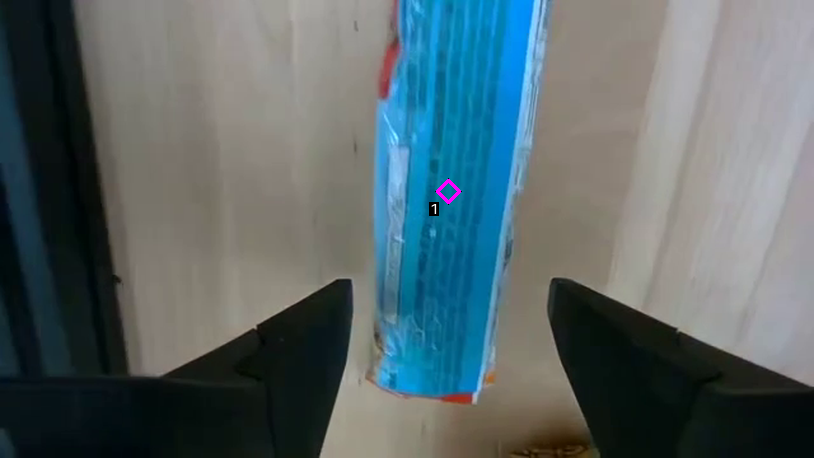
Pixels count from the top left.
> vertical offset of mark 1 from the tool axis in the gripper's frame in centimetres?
up by 3.3 cm
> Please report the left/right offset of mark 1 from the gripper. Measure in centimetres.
left by 0.2 cm
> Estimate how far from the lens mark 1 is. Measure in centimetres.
about 9.0 cm
